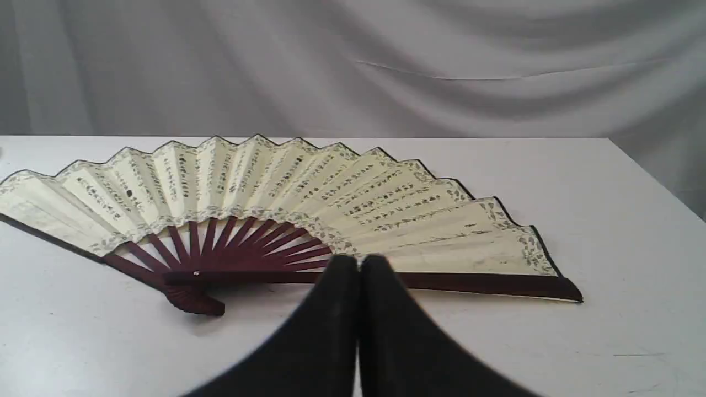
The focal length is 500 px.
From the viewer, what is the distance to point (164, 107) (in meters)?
1.457

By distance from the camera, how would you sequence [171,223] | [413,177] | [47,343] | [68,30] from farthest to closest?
1. [68,30]
2. [413,177]
3. [171,223]
4. [47,343]

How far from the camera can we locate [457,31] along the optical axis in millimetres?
1370

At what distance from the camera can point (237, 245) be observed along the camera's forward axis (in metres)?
0.456

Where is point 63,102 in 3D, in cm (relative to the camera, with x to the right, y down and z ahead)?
(-83.8, -19.2, 143.7)

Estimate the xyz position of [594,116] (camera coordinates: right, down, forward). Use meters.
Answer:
(0.700, -0.160, 1.480)

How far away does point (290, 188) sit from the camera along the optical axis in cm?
56.0

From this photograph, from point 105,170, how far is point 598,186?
22.89 inches

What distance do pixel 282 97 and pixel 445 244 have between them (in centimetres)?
106.9

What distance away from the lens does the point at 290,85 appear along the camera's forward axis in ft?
4.720

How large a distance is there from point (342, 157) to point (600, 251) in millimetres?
311

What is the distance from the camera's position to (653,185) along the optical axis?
1.925 feet

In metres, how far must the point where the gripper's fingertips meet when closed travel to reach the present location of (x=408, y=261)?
0.330

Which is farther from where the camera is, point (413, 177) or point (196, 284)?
point (413, 177)

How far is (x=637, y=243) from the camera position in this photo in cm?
48.5

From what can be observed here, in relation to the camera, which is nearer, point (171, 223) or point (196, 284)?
point (196, 284)

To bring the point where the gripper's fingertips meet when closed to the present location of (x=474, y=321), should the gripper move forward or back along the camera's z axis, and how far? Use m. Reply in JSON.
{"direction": "forward", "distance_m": 0.272}

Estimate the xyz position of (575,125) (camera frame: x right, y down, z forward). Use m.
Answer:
(0.650, -0.133, 1.495)

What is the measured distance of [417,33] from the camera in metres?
1.373

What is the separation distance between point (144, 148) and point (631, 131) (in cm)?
137.8

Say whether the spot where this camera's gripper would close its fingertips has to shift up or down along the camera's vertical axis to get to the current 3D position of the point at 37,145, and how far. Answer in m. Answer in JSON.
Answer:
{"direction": "up", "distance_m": 0.063}

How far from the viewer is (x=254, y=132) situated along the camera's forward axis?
1497 mm

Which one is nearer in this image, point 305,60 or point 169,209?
point 169,209

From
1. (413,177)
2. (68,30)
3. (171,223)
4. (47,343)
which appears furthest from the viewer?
(68,30)

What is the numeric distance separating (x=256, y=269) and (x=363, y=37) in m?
1.062

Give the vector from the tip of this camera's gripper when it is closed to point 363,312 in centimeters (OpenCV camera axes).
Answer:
(0.1, -0.2, -2.3)

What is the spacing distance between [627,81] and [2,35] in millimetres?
1698
